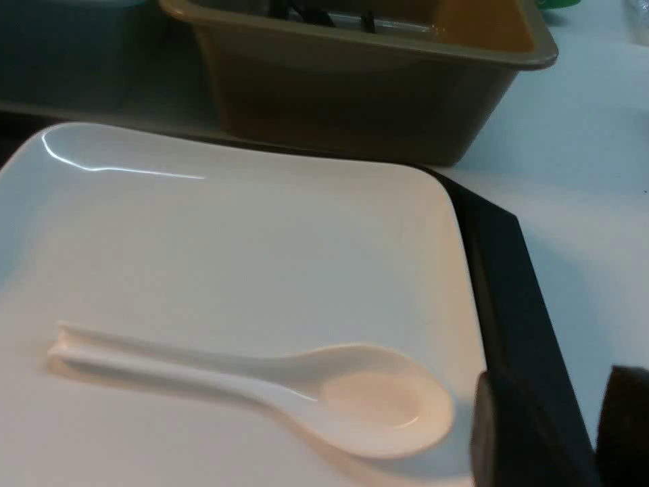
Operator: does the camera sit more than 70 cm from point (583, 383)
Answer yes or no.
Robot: no
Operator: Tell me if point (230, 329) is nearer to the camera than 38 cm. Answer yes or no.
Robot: yes
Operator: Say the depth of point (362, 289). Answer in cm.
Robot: around 30.4 cm
